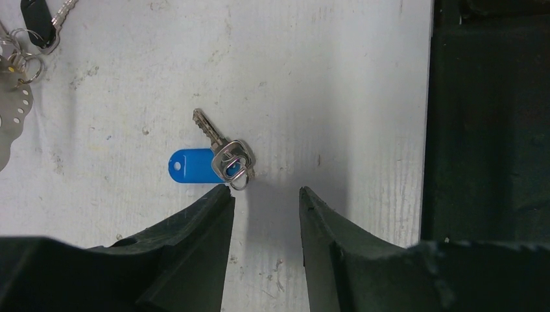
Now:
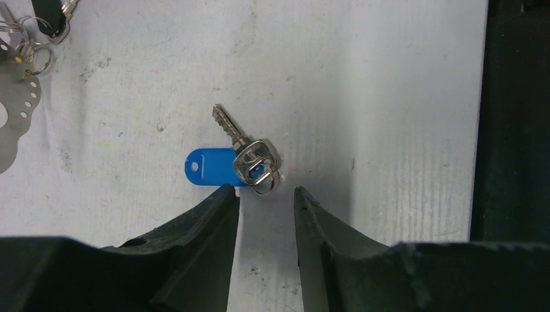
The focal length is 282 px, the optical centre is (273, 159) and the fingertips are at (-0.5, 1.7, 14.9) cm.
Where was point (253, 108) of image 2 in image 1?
[230, 112]
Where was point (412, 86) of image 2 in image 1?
[369, 90]
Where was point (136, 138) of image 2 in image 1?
[123, 141]
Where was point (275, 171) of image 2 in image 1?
[250, 168]
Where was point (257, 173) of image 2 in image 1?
[233, 171]
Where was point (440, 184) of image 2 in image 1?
[395, 177]
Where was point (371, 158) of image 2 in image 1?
[335, 154]
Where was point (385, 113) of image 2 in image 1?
[346, 114]
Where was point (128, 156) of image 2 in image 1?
[116, 158]
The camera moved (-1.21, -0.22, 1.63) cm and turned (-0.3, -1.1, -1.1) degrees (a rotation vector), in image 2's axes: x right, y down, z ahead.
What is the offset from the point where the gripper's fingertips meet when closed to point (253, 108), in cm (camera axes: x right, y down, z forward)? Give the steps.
Match in image 1: (230, 112)
Lens distortion: small
Corrected for the turn = (230, 112) rotated by (0.3, 1.1, 1.1) degrees = (236, 110)
Disparity in x = 236 - 253 = -17 px
Pixels from centre = 236 - 273 = -37 px
Depth = (focal length * move right - pixels from centre * move ahead) / disparity = (282 * (-1.21) - (-37) * 1.63) / (-17) = (-341.22 - (-60.31)) / (-17) = -280.91 / (-17) = 16.5 cm
Right of the camera = (x - centre x) * depth / focal length = (253 - 273) * 16.5 / 282 = -1.2 cm
Down from the camera = (y - centre y) * depth / focal length = (108 - 159) * 16.5 / 282 = -3.0 cm
Offset = (right, down, depth) - fingertips = (-1.2, -3.0, 16.5) - (-0.5, 1.7, 14.9) = (-0.7, -4.7, 1.6) cm
Would closing now pinch that exact spot? no
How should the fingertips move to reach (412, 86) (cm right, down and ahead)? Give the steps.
Match in image 1: (369, 90)
Lens distortion: small
Corrected for the turn = (369, 90) rotated by (0.3, 1.1, 1.1) degrees = (377, 90)
Disparity in x = 377 - 412 = -35 px
Pixels from centre = 377 - 273 = 104 px
Depth = (focal length * move right - pixels from centre * move ahead) / disparity = (282 * (-1.21) - 104 * 1.63) / (-35) = (-341.22 - 169.52) / (-35) = -510.74 / (-35) = 14.6 cm
Right of the camera = (x - centre x) * depth / focal length = (412 - 273) * 14.6 / 282 = 7.2 cm
Down from the camera = (y - centre y) * depth / focal length = (86 - 159) * 14.6 / 282 = -3.8 cm
Offset = (right, down, depth) - fingertips = (7.2, -3.8, 14.6) - (-0.5, 1.7, 14.9) = (7.7, -5.5, -0.3) cm
Would closing now pinch that exact spot? no
